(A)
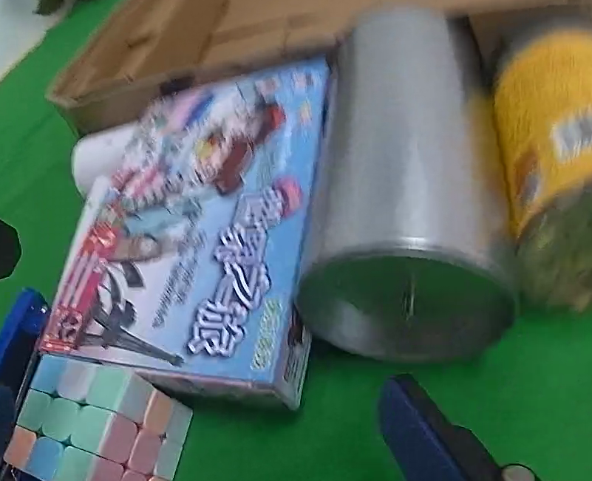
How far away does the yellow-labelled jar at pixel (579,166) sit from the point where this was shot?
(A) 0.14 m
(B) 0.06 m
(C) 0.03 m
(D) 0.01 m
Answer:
(A)
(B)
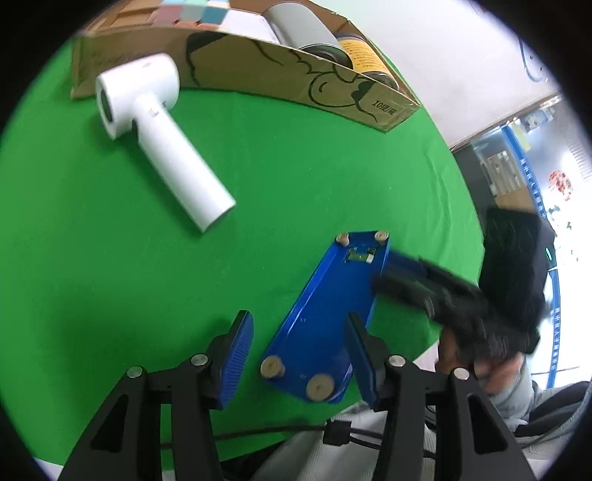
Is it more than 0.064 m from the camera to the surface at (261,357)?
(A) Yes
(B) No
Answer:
(A)
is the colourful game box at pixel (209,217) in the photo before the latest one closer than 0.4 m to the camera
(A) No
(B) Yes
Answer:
(B)
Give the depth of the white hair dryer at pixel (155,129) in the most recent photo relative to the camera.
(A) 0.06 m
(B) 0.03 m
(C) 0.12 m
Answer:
(C)
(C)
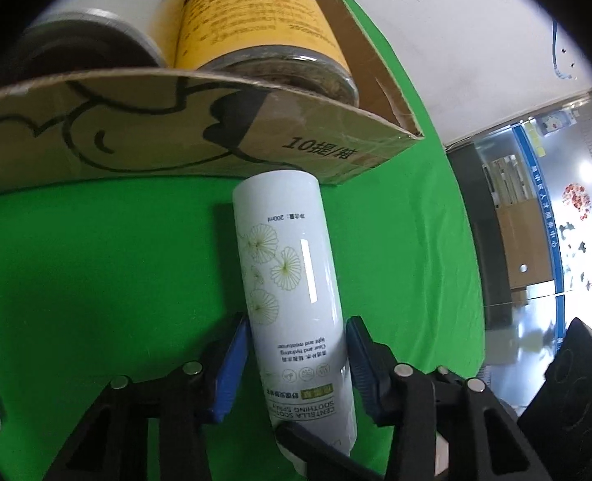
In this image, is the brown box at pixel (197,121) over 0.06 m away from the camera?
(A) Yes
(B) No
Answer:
(A)
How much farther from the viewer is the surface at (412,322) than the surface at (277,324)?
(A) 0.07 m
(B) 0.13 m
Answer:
(B)
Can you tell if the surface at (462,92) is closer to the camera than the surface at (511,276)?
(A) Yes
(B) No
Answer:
(A)
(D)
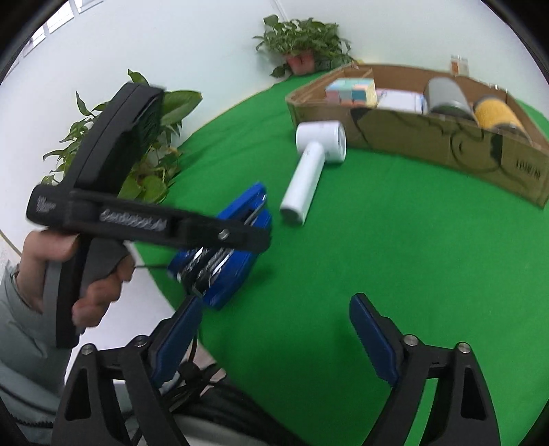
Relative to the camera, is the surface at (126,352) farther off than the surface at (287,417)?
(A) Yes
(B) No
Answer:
(B)
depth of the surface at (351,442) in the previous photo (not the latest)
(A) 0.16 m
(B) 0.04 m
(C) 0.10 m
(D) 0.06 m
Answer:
(C)
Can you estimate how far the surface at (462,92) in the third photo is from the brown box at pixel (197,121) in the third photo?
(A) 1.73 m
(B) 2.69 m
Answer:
(A)
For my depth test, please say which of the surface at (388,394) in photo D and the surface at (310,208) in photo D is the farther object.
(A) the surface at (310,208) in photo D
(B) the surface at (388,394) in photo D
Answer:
(A)
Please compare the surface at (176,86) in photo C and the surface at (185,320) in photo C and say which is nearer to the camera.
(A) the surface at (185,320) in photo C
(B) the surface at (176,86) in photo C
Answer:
(B)
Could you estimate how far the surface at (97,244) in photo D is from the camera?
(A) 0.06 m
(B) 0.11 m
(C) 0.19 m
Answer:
(B)
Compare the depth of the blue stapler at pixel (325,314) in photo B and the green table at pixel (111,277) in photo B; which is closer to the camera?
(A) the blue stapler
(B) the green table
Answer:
(B)
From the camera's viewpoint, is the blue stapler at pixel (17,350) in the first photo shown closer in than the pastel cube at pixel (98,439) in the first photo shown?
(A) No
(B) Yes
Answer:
(A)
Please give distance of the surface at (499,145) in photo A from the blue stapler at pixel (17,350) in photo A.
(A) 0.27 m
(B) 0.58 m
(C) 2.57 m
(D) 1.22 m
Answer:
(A)
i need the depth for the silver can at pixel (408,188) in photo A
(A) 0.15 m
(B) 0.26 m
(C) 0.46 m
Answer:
(A)
